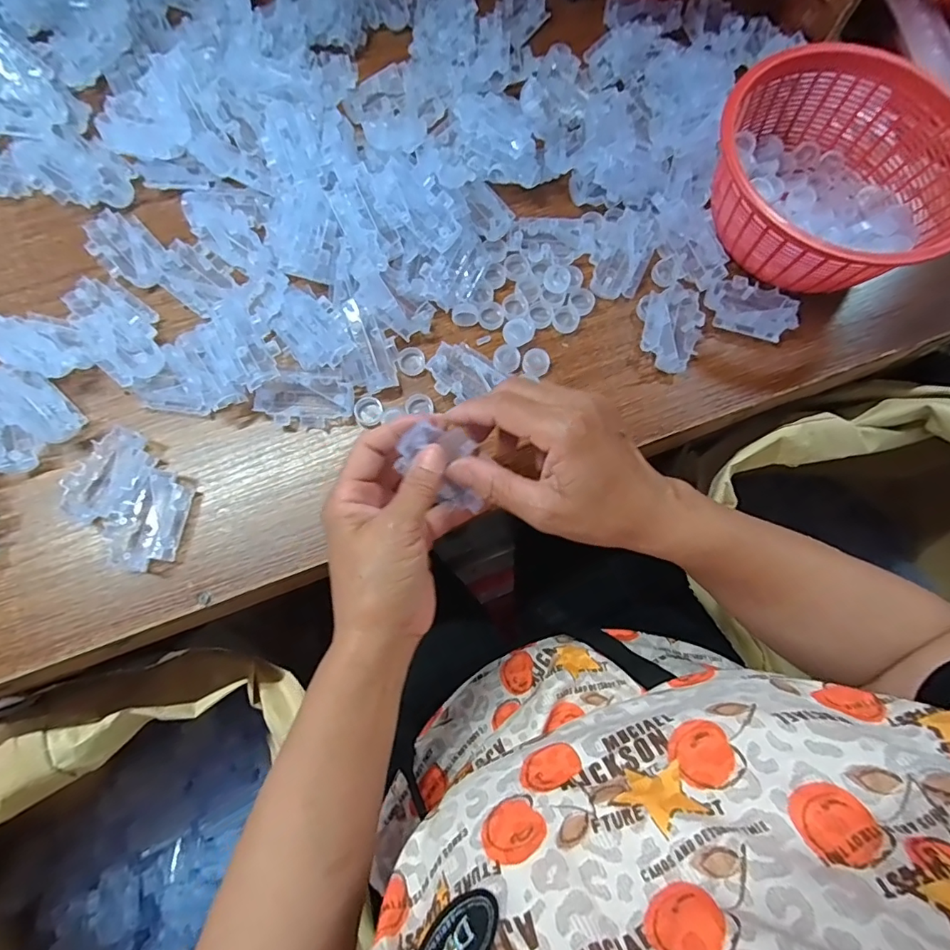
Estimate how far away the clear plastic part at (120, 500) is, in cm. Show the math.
Edge pixels: (78, 466), (175, 560)
True size ≈ 9.3 cm
Size in the image = sqrt((175 - 78)^2 + (560 - 466)^2) = 135 px
Focal length ≈ 500 px
Distance = focal length * true size / size in the image = 500 * 9.3 / 135 = 34.4 cm
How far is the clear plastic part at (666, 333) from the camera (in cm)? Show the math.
Edge pixels: (674, 283), (674, 374)
True size ≈ 6.9 cm
Size in the image = 374 - 283 = 91 px
Distance = focal length * true size / size in the image = 500 * 6.9 / 91 = 37.9 cm
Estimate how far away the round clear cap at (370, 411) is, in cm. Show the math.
Edge pixels: (368, 395), (368, 428)
True size ≈ 2.4 cm
Size in the image = 428 - 395 = 33 px
Distance = focal length * true size / size in the image = 500 * 2.4 / 33 = 36.4 cm
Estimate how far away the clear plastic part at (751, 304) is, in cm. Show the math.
Edge pixels: (704, 295), (799, 320)
True size ≈ 7.7 cm
Size in the image = sqrt((799 - 704)^2 + (320 - 295)^2) = 98 px
Distance = focal length * true size / size in the image = 500 * 7.7 / 98 = 39.3 cm
